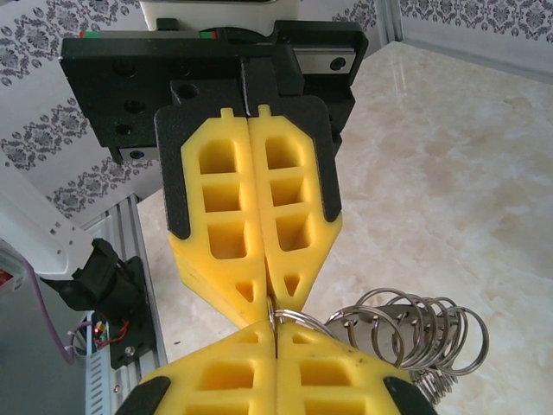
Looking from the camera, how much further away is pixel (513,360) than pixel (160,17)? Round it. 20 centimetres
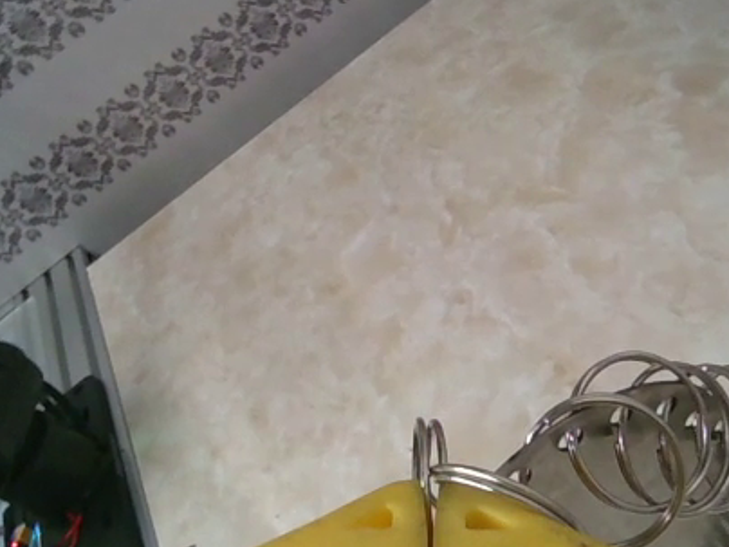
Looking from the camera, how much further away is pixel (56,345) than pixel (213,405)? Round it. 16 centimetres
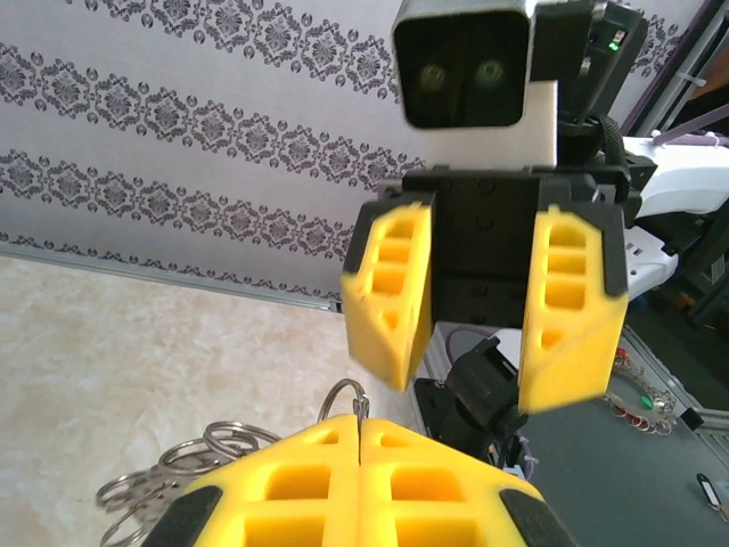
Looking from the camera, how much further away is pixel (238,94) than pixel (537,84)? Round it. 43 centimetres
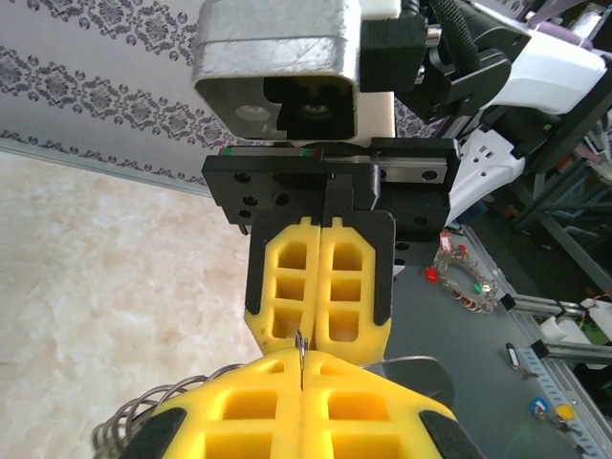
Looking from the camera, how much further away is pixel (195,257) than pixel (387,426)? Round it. 47 centimetres
